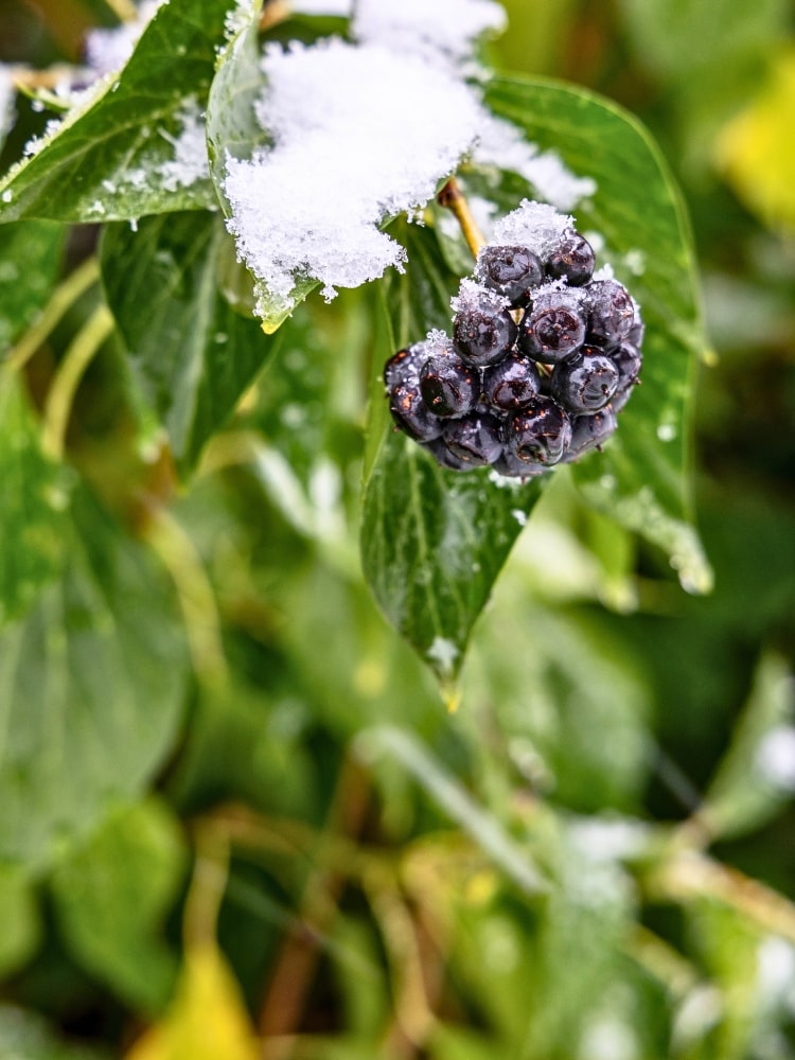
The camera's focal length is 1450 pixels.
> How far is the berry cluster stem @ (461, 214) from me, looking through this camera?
17.0 cm
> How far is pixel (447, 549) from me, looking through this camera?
18.2 cm
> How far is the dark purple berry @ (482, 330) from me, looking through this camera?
15.7 cm
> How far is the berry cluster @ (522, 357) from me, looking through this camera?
16.4 cm
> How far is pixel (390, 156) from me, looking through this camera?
16.4 cm
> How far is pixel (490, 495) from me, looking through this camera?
18.2 cm
